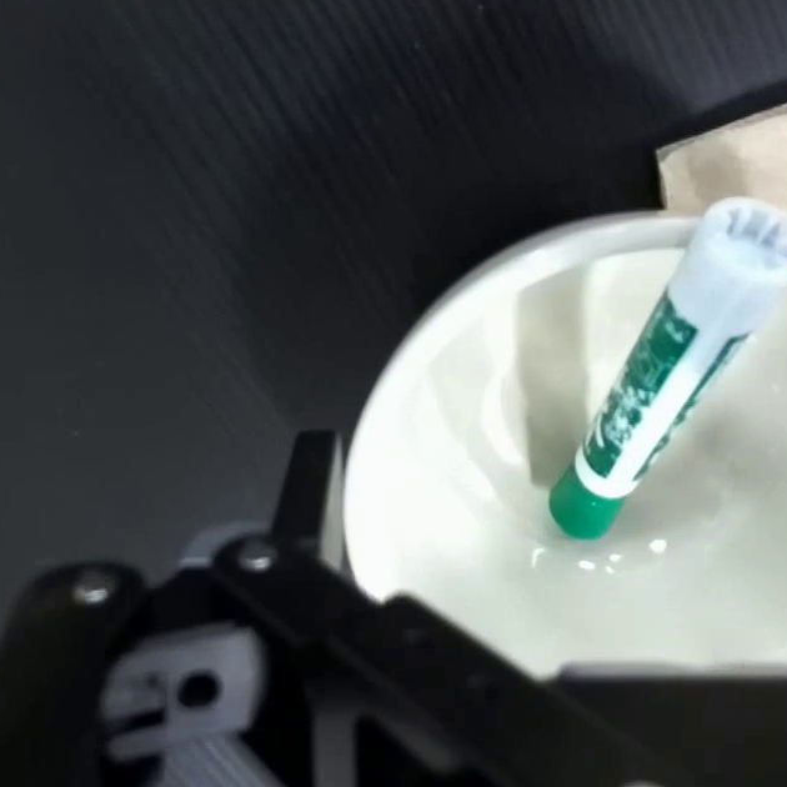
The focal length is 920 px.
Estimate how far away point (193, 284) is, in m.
0.239
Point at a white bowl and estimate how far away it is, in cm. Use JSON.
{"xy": [712, 585], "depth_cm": 25.3}
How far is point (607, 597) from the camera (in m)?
0.257
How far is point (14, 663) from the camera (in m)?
0.095
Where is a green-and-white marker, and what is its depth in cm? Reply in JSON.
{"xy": [740, 262], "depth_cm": 15.1}
